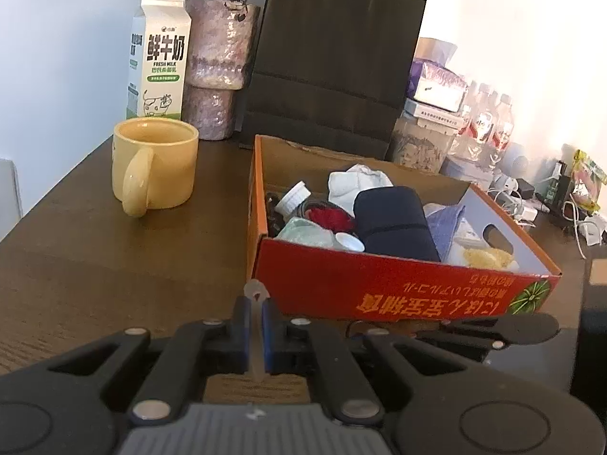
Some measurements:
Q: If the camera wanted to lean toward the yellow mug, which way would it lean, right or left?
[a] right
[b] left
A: b
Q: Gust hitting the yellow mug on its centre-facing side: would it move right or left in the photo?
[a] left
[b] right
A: a
